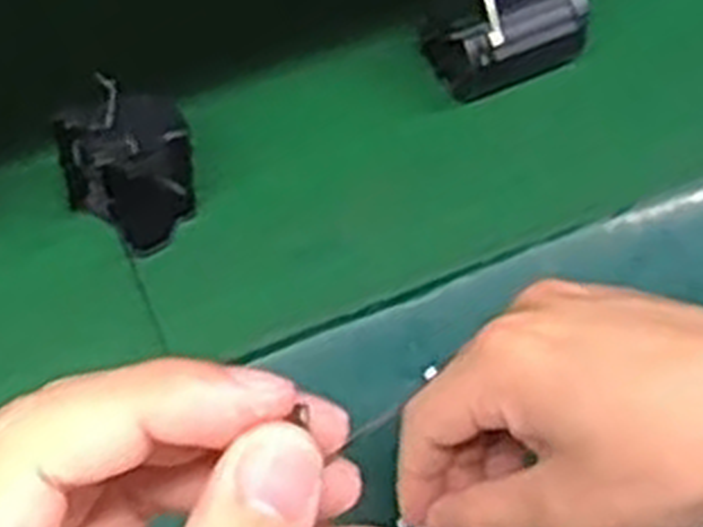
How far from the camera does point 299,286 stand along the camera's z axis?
1.891 feet

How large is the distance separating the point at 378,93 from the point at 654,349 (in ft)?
0.88

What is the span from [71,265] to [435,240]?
0.541 feet

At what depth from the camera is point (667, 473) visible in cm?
37.3

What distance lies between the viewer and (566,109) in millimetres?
635

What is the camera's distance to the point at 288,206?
0.58 metres

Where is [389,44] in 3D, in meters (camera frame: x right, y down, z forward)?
(0.018, -0.105, 0.626)

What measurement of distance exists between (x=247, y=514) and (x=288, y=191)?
371 millimetres

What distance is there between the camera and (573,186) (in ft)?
2.08

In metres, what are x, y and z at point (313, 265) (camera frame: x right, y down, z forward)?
(-0.018, 0.001, 0.581)

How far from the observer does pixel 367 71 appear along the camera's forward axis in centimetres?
61.7

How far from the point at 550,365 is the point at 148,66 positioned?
46.9cm

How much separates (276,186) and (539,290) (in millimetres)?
203

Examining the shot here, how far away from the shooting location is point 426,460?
425mm

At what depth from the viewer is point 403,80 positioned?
61.8 cm

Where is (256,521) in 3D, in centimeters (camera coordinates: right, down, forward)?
(-1.6, 4.4, 22.3)

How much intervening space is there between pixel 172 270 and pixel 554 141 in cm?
20.0

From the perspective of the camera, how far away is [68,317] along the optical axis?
553mm
